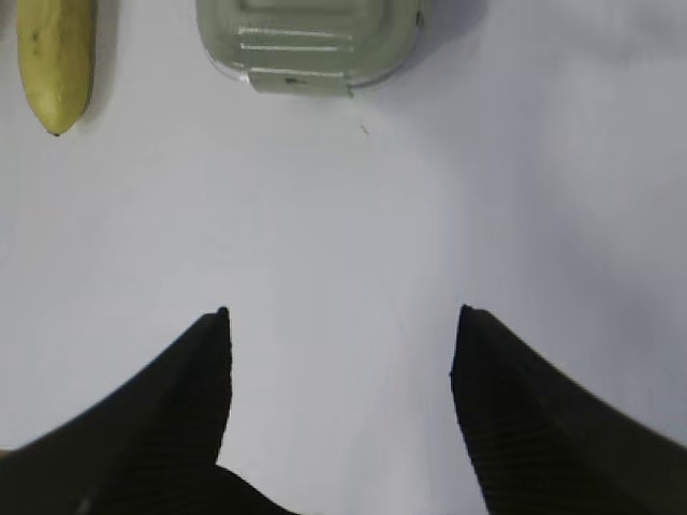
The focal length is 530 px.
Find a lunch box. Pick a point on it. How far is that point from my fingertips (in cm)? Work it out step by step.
Where the fingertips would meet: at (340, 347), depth ≈ 12.1 cm
Lunch box: at (306, 38), depth ≈ 22.5 cm
Forward = object depth − fingertip depth = 22.5 − 12.1 = 10.4 cm
Right of the fingertips ≈ -1.6 cm
Down from the fingertips ≈ -11.0 cm
Distance = √(forward² + right² + down²) = √(10.4² + (-1.6)² + (-11.0)²) = 15.2 cm
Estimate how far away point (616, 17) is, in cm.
25.4
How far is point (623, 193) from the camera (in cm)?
25.0
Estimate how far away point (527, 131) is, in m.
0.261
